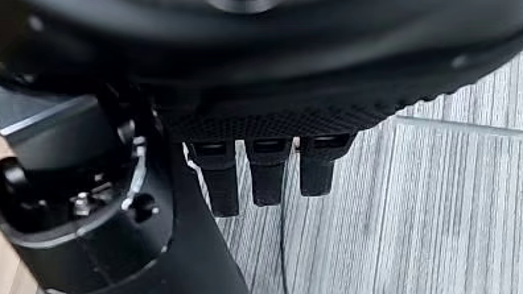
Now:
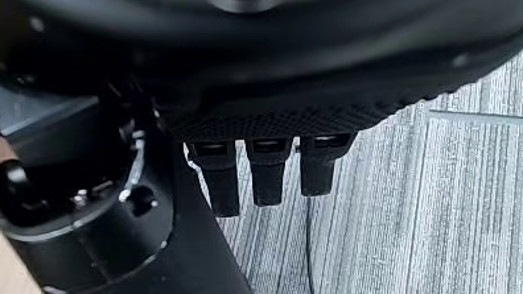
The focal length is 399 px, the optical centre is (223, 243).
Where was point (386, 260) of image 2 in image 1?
[355, 260]
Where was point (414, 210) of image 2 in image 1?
[381, 212]
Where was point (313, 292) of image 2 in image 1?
[287, 290]
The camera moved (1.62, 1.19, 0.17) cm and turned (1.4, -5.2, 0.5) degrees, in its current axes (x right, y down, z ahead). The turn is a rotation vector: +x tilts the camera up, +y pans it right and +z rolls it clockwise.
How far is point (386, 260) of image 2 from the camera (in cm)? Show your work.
Match in image 1: (355, 260)
Lens distortion: small
With the camera's turn undone = (355, 260) rotated by (-1.4, 5.2, -0.5) degrees = (397, 269)
Shift in x = 397 - 386 = 11 px
Pixels from centre = 397 - 223 = 174 px
Depth = (focal length * move right - pixels from centre * move ahead) / shift = (399 * 1.62 - 174 * 0.17) / 11 = (646.38 - 29.58) / 11 = 616.8 / 11 = 56.1 cm
